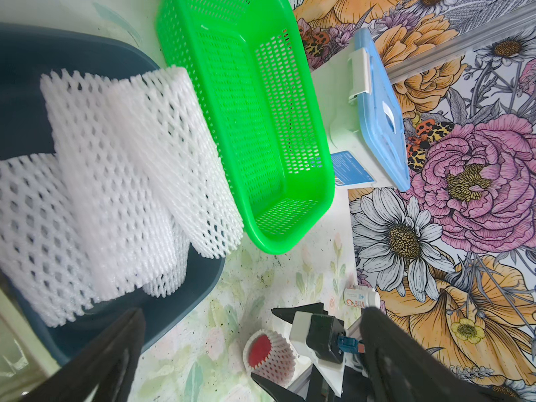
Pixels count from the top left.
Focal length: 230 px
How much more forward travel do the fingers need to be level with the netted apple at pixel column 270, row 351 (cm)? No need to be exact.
Approx. 12cm.
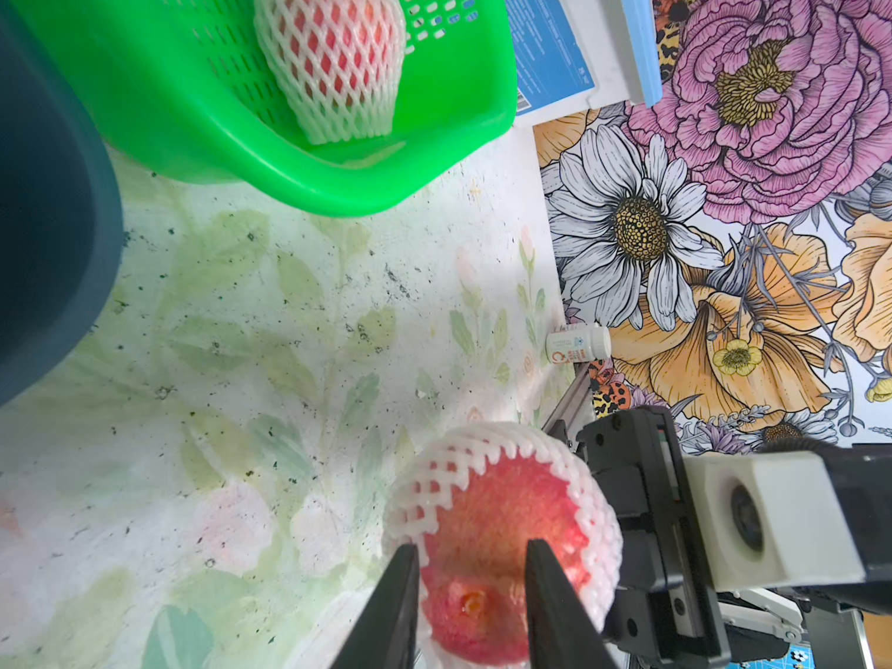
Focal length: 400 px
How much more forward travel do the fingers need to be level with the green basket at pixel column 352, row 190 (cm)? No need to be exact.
Approx. 7cm.
